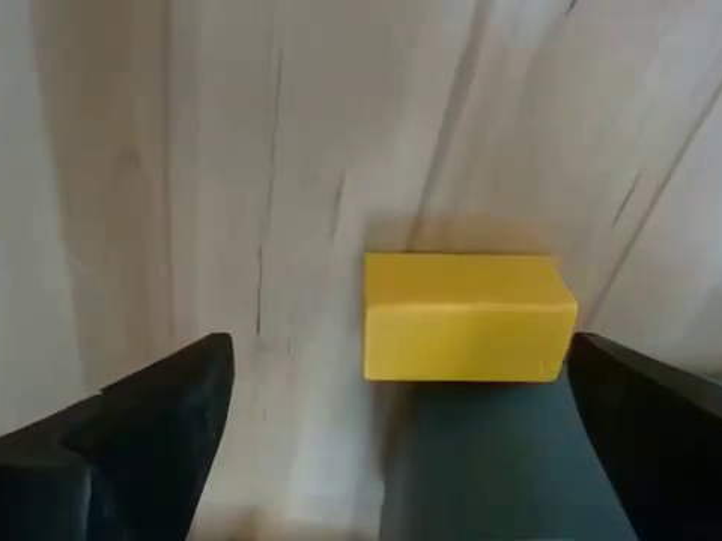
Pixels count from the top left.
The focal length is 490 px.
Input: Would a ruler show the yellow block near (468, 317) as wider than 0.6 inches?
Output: yes
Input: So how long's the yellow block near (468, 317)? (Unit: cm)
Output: I make the yellow block near (468, 317) about 5.9 centimetres.
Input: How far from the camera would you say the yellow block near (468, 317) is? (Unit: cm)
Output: Estimated at 13.7 centimetres.
